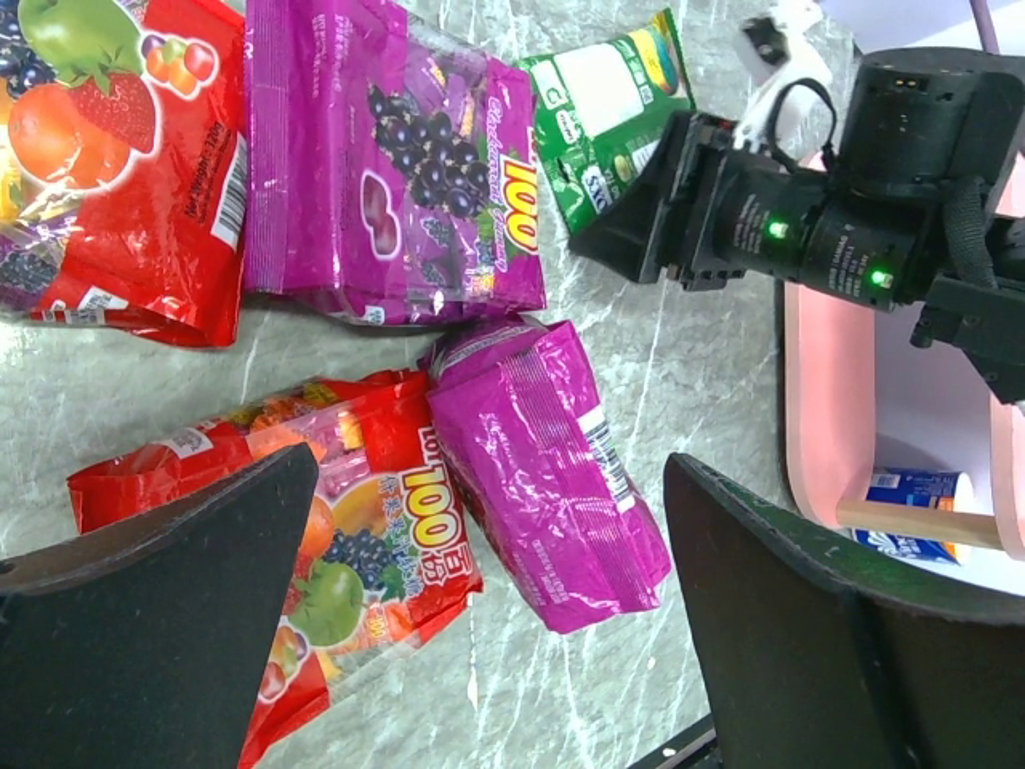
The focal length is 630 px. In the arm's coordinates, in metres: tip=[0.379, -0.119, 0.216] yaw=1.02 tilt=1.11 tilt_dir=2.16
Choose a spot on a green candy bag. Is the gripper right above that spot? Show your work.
Green candy bag: at (610, 95)
Going straight down, the gripper lands at: (276, 448)
Offset right in the picture ≈ 0.230 m
Offset up in the picture ≈ 0.245 m
Picture right, in the arm's axes = (cos(yaw), sin(yaw)) = (cos(1.02), sin(1.02)) = (0.523, 0.852)
Picture up, in the arm's axes = (-sin(yaw), cos(yaw)) = (-0.852, 0.523)
Move = offset right * picture right + offset up * picture up = 0.230 * (0.523, 0.852) + 0.245 * (-0.852, 0.523) = (-0.088, 0.324) m
Goal = tip + move = (0.379, -0.119) + (-0.088, 0.324) = (0.291, 0.205) m
Distance to move = sqrt((-0.088)^2 + 0.324^2) = 0.336 m
Lined up (within 0.02 m)? 0.336 >= 0.02, so no
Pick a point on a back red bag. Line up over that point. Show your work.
Back red bag: at (122, 152)
Going straight down, the gripper lands at: (276, 448)
Offset right in the picture ≈ -0.062 m
Offset up in the picture ≈ 0.105 m
Picture right, in the arm's axes = (cos(yaw), sin(yaw)) = (cos(1.02), sin(1.02)) = (0.523, 0.852)
Picture up, in the arm's axes = (-sin(yaw), cos(yaw)) = (-0.852, 0.523)
Move = offset right * picture right + offset up * picture up = -0.062 * (0.523, 0.852) + 0.105 * (-0.852, 0.523) = (-0.122, 0.002) m
Goal = tip + move = (0.379, -0.119) + (-0.122, 0.002) = (0.257, -0.117) m
Distance to move = sqrt((-0.122)^2 + 0.002^2) = 0.122 m
Lined up before moving (within 0.02 m)? 0.122 >= 0.02, so no
